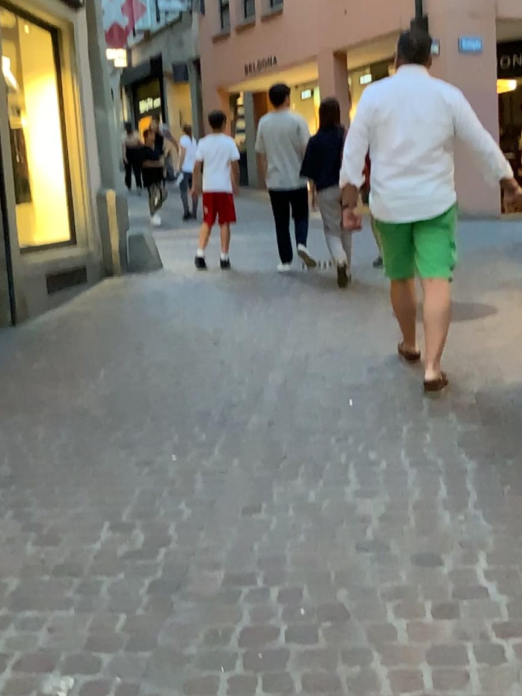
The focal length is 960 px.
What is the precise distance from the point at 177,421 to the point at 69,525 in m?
1.25

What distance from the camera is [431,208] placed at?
4.70 m

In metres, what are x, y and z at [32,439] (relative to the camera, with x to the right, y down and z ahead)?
(-1.05, 0.42, 4.47)

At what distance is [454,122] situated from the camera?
4639mm

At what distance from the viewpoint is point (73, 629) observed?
273cm

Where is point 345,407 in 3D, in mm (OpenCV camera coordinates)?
(408, 287, 4685)

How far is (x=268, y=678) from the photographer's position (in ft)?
7.92

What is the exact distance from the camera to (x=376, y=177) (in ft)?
15.4

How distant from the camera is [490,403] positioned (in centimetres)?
453

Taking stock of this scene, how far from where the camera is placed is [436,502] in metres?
3.44

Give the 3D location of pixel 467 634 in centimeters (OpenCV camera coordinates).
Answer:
(54, 74, 255)

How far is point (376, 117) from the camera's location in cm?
465

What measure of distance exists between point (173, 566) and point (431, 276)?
236cm

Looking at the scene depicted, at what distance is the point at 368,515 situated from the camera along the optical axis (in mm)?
3376
